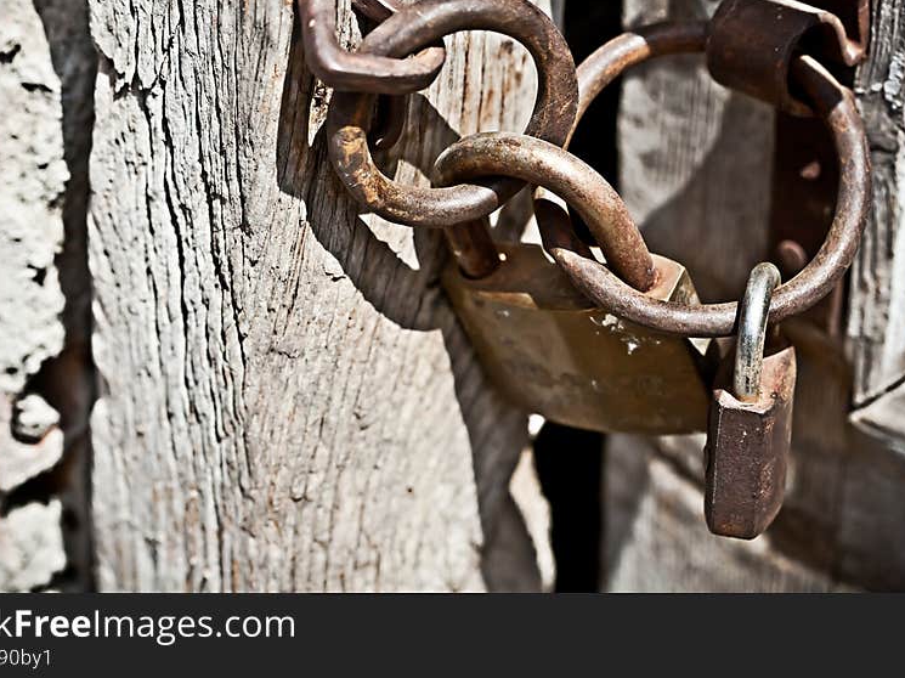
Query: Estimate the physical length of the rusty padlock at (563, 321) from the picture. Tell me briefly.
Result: Estimated 8.8 centimetres.
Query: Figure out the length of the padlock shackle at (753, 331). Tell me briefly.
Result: Best guess, 3.2 centimetres.
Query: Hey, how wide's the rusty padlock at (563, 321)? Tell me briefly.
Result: Somewhere near 5.3 centimetres.
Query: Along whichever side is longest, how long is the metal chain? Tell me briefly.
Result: Somewhere around 13.1 centimetres.
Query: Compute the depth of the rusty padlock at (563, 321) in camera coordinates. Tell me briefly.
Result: It's about 45.2 centimetres away.
